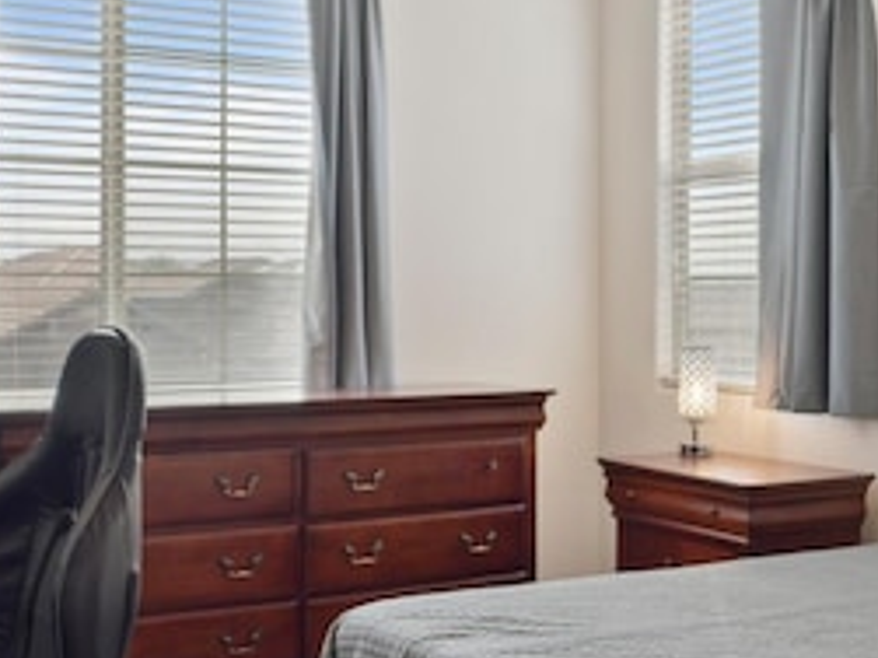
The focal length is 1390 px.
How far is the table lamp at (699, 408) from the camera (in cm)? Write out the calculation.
Opposite edges: (696, 345), (696, 457)
Real span ~ 36.8 cm
Apparent span = 457 - 345 = 112 px
Depth = focal length * real span / apparent span = 1390 * 36.8 / 112 = 456.7 cm
